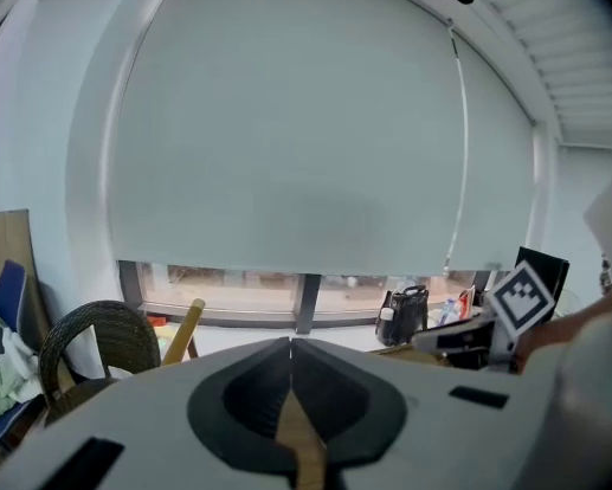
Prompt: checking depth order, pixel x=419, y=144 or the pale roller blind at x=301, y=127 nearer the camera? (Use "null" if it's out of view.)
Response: The pale roller blind at x=301, y=127 is the nearer one.

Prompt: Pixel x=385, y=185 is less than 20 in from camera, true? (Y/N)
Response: N

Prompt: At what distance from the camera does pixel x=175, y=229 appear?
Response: It's 22.2 in away.

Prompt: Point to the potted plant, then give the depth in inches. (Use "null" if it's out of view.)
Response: null

